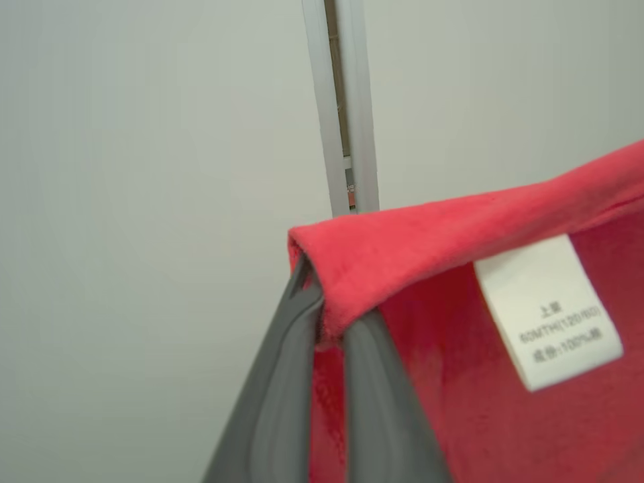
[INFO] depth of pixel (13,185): 37 centimetres
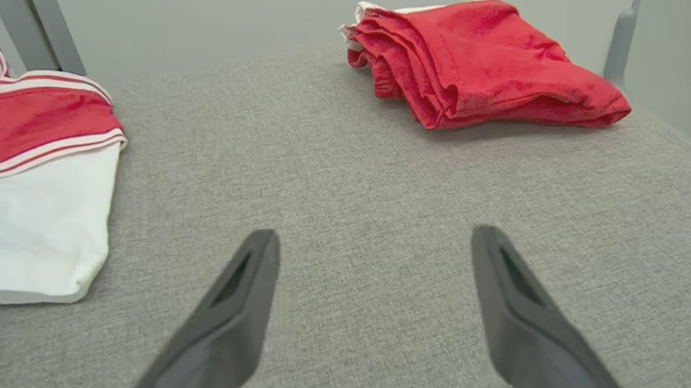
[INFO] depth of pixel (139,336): 20 centimetres
